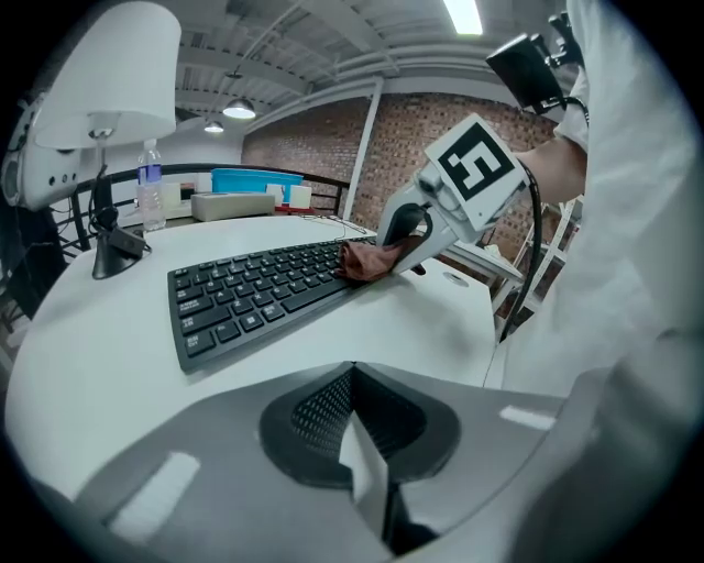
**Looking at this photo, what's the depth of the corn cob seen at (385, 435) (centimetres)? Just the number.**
no corn cob in view

**Locate any cloth with one point.**
(369, 261)

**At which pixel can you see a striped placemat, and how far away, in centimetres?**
no striped placemat in view

**How distant is the surface at (377, 179) from the surface at (372, 141) (centimetres)? Just the number.**
57.5

**Depth of the keyboard seen at (254, 291) from the viewer (centimetres)? Just the number.**
14.2

